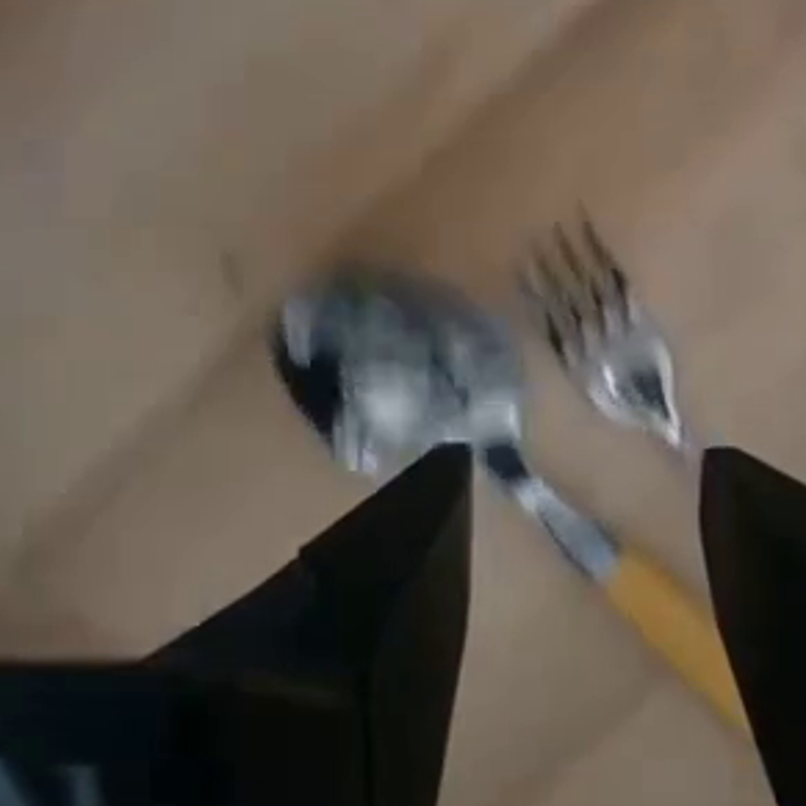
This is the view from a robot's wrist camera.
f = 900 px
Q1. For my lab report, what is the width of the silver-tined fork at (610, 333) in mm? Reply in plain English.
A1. roughly 21 mm

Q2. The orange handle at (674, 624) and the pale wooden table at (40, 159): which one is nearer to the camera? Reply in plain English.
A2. The closer one is the pale wooden table.

